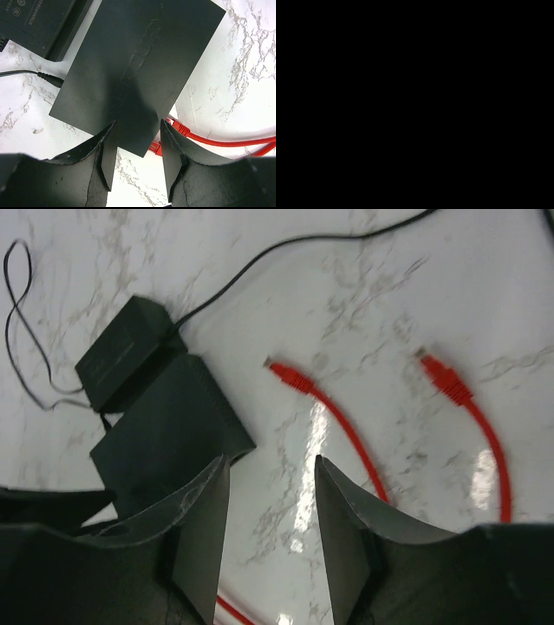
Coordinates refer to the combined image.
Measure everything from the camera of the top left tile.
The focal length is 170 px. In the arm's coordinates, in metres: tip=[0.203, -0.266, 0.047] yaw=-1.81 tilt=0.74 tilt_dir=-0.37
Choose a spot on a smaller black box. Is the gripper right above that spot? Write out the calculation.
Smaller black box: at (38, 21)
Where the gripper would land: (137, 121)
Offset right in the image ~ -0.075 m
Offset up in the image ~ 0.085 m
Image right, in the arm's axes = (cos(yaw), sin(yaw)) = (cos(-1.81), sin(-1.81)) = (-0.237, -0.972)
Image up, in the arm's axes = (-sin(yaw), cos(yaw)) = (0.972, -0.237)
Move = offset right * image right + offset up * image up = -0.075 * (-0.237, -0.972) + 0.085 * (0.972, -0.237) = (0.100, 0.053) m
Target = tip + move = (0.203, -0.266) + (0.100, 0.053) = (0.303, -0.213) m
Distance to move = sqrt(0.100**2 + 0.053**2) = 0.113 m
Lined up (within 0.02 m)? 0.113 >= 0.02, so no
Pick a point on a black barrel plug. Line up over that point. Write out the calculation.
Black barrel plug: at (51, 79)
Where the gripper would land: (137, 121)
Offset right in the image ~ -0.078 m
Offset up in the image ~ 0.041 m
Image right, in the arm's axes = (cos(yaw), sin(yaw)) = (cos(-1.81), sin(-1.81)) = (-0.237, -0.972)
Image up, in the arm's axes = (-sin(yaw), cos(yaw)) = (0.972, -0.237)
Move = offset right * image right + offset up * image up = -0.078 * (-0.237, -0.972) + 0.041 * (0.972, -0.237) = (0.058, 0.066) m
Target = tip + move = (0.203, -0.266) + (0.058, 0.066) = (0.261, -0.200) m
Distance to move = sqrt(0.058**2 + 0.066**2) = 0.088 m
Lined up before moving (within 0.02 m)? 0.088 >= 0.02, so no
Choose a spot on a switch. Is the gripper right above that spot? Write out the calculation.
Switch: at (138, 65)
Where the gripper would land: (137, 121)
Offset right in the image ~ 0.002 m
Offset up in the image ~ 0.053 m
Image right, in the arm's axes = (cos(yaw), sin(yaw)) = (cos(-1.81), sin(-1.81)) = (-0.237, -0.972)
Image up, in the arm's axes = (-sin(yaw), cos(yaw)) = (0.972, -0.237)
Move = offset right * image right + offset up * image up = 0.002 * (-0.237, -0.972) + 0.053 * (0.972, -0.237) = (0.051, -0.015) m
Target = tip + move = (0.203, -0.266) + (0.051, -0.015) = (0.254, -0.281) m
Distance to move = sqrt(0.051**2 + (-0.015)**2) = 0.053 m
Lined up (within 0.02 m)? 0.053 >= 0.02, so no
